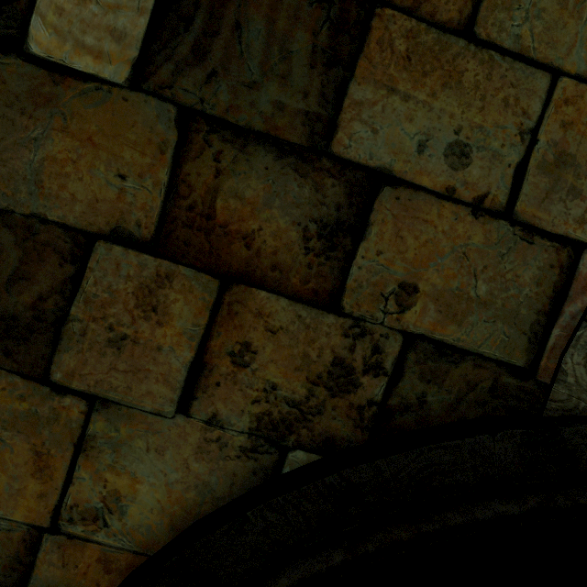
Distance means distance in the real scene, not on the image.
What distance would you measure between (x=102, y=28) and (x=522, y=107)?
1.88 m

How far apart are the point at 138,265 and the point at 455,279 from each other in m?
1.45

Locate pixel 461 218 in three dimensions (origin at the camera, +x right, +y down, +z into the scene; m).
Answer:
(0.78, -0.35, 1.36)

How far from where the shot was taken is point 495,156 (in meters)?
1.36

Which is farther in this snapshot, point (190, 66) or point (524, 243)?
point (524, 243)

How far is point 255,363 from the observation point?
135 cm

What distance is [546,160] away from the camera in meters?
1.37

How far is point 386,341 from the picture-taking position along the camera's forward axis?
138 centimetres

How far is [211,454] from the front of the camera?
4.47ft

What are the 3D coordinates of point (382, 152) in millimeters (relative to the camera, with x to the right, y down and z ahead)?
(405, -637, 1328)

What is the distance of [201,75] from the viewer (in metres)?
1.27

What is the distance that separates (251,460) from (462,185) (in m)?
1.61

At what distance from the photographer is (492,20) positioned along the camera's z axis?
4.33ft

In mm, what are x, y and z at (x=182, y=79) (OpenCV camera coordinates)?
(-481, -924, 1266)

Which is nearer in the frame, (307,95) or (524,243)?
(307,95)

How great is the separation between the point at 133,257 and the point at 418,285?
4.26 feet

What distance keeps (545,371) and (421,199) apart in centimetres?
103

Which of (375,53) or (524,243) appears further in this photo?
(524,243)

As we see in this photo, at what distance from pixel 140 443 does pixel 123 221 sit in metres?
1.00

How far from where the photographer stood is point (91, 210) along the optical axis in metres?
1.28

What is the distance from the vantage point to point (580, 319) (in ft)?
4.66
